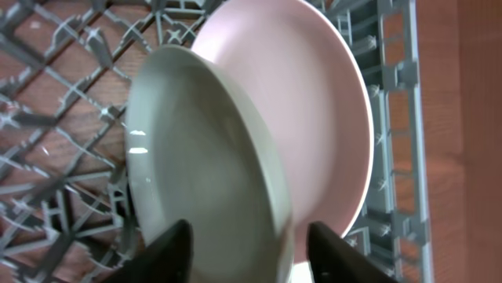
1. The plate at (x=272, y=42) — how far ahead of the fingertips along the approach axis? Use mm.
113 millimeters
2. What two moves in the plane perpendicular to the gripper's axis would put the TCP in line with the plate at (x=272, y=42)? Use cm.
1.5 centimeters right / 5.9 centimeters up
